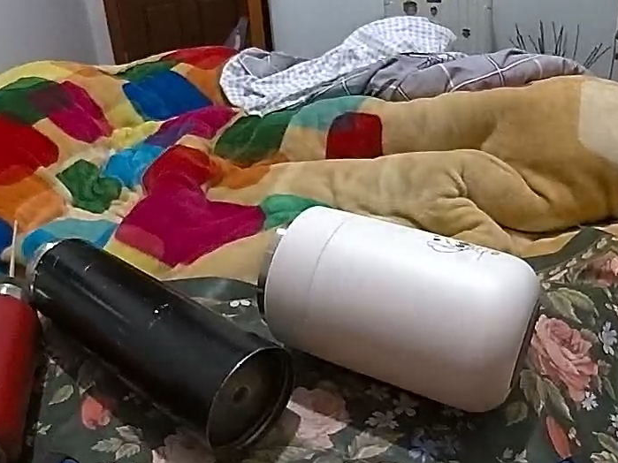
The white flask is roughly 7.8 cm across.
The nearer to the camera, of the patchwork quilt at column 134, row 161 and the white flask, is the white flask.
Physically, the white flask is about 13.3 cm in length.
